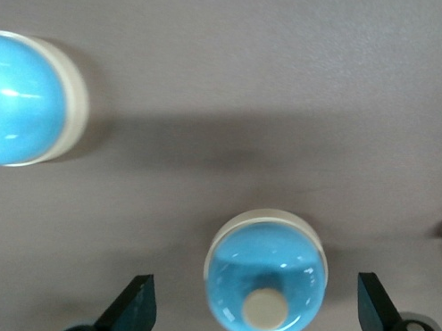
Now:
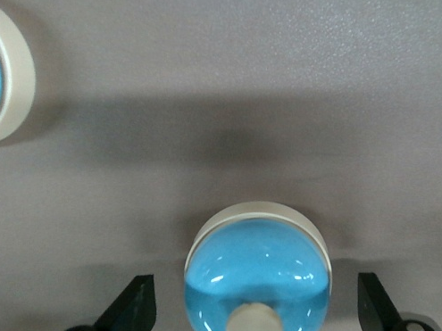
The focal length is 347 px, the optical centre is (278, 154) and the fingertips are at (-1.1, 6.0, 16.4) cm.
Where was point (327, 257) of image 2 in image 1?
[323, 254]
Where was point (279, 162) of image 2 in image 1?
[284, 176]
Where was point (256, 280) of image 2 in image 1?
[266, 271]
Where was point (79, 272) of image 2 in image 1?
[111, 264]
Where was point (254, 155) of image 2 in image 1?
[263, 170]
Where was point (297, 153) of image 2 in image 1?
[299, 169]
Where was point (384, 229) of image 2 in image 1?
[370, 233]
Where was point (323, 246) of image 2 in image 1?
[320, 246]
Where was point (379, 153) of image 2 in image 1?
[365, 169]
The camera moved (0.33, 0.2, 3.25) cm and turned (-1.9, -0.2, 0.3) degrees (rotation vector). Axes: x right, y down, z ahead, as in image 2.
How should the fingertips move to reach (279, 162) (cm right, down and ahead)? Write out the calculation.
In image 1: (284, 176)
Lens distortion: small
Corrected for the turn = (284, 176) rotated by (1.9, 0.2, -0.3) degrees = (285, 164)
Shift in x = 285 − 279 = 6 px, too small to triangulate
Depth by eye ≈ 14.7 cm
Right of the camera = (x − centre x) × depth ÷ focal length = (279 − 278) × 14.7 ÷ 347 = 0.0 cm
Down from the camera = (y − centre y) × depth ÷ focal length = (162 − 154) × 14.7 ÷ 347 = 0.3 cm
From the fingertips = (right, down, depth) − fingertips = (0.0, 0.3, 14.7) − (-1.1, 6.0, 16.4) = (1.1, -5.7, -1.7) cm
Between the fingers? no
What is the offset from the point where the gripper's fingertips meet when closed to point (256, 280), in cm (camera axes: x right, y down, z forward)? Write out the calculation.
In image 1: (266, 271)
Lens distortion: small
Corrected for the turn = (266, 271) rotated by (1.9, 0.2, -0.3) degrees = (268, 258)
Shift in y = 258 − 280 = -22 px
Pixels from centre = 258 − 154 = 104 px
Depth = (focal length × move down − pixels from centre × move ahead) ÷ shift = (347 × 0.2 − 104 × 3.25) ÷ (-22) = (69.4 − 338) ÷ (-22) = -268.6 ÷ (-22) = 12.2 cm
Right of the camera = (x − centre x) × depth ÷ focal length = (256 − 278) × 12.2 ÷ 347 = -0.8 cm
Down from the camera = (y − centre y) × depth ÷ focal length = (280 − 154) × 12.2 ÷ 347 = 4.4 cm
From the fingertips = (right, down, depth) − fingertips = (-0.8, 4.4, 12.2) − (-1.1, 6.0, 16.4) = (0.3, -1.6, -4.2) cm
Between the fingers? no
